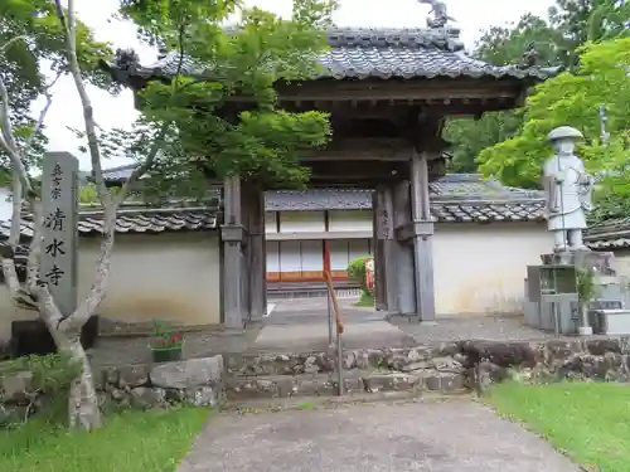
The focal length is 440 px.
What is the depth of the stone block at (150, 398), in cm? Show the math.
Endpoints: (130, 398), (165, 396)
Actual size ≈ 36.7 cm
Size in pixels = √((165 - 130)² + (398 - 396)²) = 35 px
Depth = focal length · actual size / size in pixels = 440 · 36.7 / 35 = 461.4 cm
